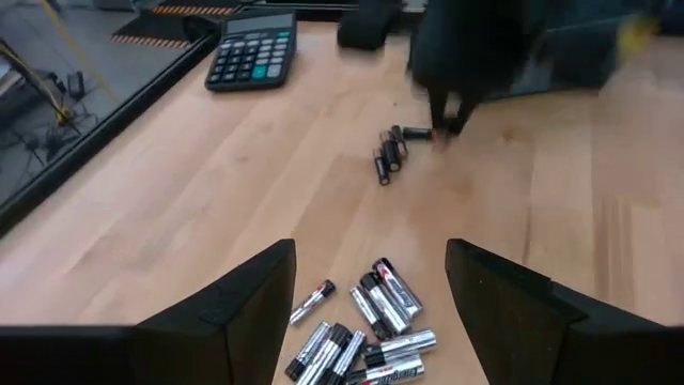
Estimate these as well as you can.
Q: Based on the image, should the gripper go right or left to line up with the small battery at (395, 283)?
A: right
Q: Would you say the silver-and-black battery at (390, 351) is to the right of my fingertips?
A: yes
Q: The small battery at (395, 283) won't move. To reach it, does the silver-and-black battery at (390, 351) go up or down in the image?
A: up
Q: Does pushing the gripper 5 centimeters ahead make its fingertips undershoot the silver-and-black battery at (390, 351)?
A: yes
